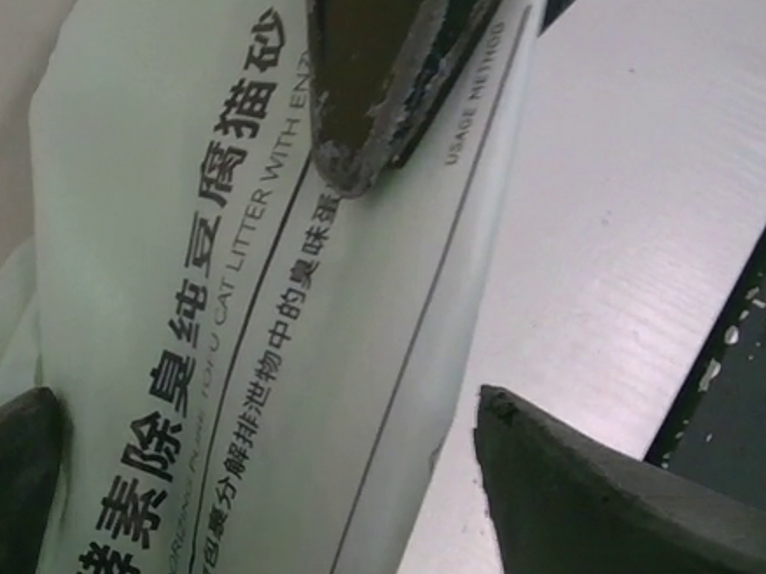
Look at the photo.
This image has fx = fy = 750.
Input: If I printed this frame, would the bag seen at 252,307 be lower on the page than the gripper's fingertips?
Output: no
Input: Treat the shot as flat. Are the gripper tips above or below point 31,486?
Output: above
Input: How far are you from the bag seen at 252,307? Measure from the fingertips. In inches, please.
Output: 1.4
